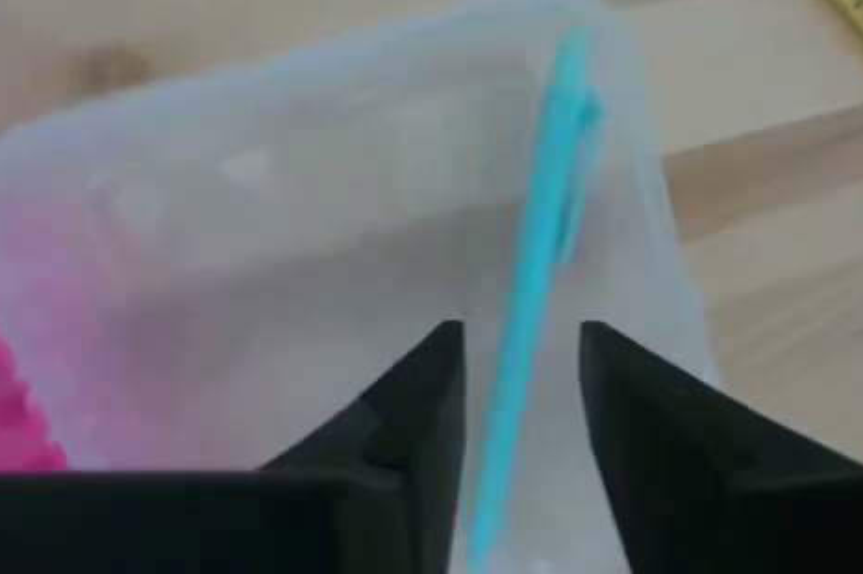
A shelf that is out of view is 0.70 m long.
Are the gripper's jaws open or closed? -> The jaws are open, with a gap between them.
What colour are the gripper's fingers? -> The gripper's fingers are black.
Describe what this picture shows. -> A black gripper is positioned over a cyan pen in a translucent pale container on a wooden surface, with something bright pink at the left edge.
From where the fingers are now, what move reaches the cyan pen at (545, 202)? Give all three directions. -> 1 centimetre right, 1 centimetre up and 6 centimetres forward
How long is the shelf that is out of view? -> 0.70 m
